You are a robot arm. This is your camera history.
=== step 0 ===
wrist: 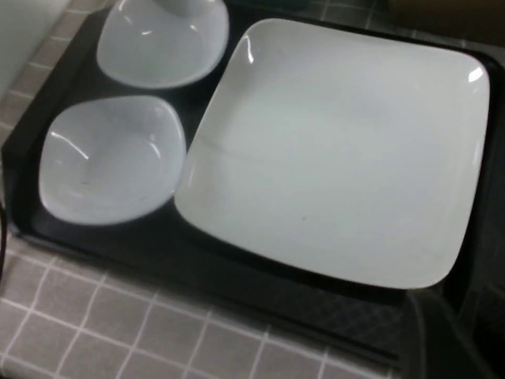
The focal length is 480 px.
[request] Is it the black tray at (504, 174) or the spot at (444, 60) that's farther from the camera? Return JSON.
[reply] {"answer": "spot at (444, 60)"}
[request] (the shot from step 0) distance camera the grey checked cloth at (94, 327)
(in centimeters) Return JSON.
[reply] {"answer_cm": 38.9}
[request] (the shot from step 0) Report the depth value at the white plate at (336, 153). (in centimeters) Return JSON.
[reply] {"answer_cm": 42.0}
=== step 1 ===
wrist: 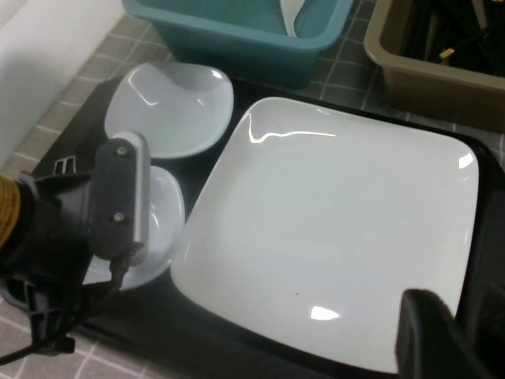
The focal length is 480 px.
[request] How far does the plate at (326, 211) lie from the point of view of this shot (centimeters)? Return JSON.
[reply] {"answer_cm": 44.0}
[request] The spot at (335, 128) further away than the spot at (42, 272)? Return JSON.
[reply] {"answer": true}
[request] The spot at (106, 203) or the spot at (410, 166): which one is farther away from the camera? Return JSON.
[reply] {"answer": "spot at (410, 166)"}
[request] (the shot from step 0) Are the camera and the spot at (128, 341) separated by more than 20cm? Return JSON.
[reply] {"answer": true}
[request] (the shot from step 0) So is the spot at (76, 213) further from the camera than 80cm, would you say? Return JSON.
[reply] {"answer": false}
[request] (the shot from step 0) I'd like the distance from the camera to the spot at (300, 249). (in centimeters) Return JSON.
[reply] {"answer_cm": 38.4}
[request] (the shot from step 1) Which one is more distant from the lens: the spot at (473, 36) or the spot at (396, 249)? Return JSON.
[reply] {"answer": "spot at (473, 36)"}
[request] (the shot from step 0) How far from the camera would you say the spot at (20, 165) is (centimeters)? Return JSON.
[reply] {"answer_cm": 43.8}
